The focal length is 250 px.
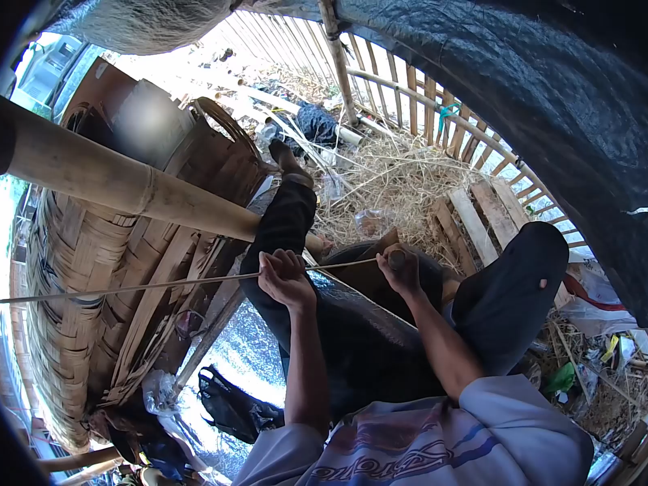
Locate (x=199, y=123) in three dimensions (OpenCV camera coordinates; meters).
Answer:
(-0.317, -0.293, 0.512)

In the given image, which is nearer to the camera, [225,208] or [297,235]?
[225,208]

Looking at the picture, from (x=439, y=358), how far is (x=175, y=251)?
2.149 feet

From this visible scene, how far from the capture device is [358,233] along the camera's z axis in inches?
44.69

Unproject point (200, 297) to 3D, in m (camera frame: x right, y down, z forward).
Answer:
(-0.429, 0.186, 0.772)

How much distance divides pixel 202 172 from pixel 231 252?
28.3 cm

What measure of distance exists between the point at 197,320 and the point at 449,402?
79.4cm

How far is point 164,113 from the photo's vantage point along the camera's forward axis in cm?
78.0

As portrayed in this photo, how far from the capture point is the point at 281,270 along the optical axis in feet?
1.198

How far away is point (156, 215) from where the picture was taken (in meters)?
0.362

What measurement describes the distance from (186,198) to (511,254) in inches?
23.13

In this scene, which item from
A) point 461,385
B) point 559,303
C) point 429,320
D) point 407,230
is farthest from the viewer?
point 407,230

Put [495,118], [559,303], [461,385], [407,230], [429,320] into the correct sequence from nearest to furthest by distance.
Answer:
[461,385]
[429,320]
[495,118]
[559,303]
[407,230]

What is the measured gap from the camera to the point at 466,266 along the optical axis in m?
0.805

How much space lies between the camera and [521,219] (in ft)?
2.479

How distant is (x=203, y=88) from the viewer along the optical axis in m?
1.947

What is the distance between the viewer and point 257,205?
1.481m

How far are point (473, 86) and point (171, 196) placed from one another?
0.705 m

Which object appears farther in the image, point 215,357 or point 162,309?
point 215,357

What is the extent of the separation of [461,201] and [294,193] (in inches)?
24.36

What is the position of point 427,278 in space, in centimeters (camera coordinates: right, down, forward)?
(33.5, 11.8, 75.5)

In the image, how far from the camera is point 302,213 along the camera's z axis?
65.9cm
